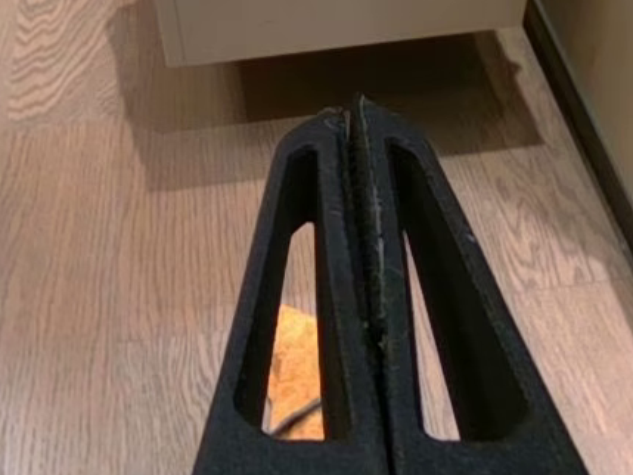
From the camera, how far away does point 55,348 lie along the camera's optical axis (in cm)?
89.6

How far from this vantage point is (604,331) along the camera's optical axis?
911mm

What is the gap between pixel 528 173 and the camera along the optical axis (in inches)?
40.68

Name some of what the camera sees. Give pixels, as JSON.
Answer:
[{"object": "cloth", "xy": [295, 365]}]

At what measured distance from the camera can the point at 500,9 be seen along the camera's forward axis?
0.994m

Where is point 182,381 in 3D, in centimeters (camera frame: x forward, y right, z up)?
(87.5, -12.8, -12.8)

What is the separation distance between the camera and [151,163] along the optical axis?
1044 mm

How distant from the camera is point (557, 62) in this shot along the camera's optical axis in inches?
42.70

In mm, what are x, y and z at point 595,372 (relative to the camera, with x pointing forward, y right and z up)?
(884, 247, -119)

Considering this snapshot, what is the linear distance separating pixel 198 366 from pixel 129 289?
11.4cm

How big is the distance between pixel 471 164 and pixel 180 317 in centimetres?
35.9

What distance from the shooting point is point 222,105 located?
1.101m

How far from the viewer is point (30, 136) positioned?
3.520 ft
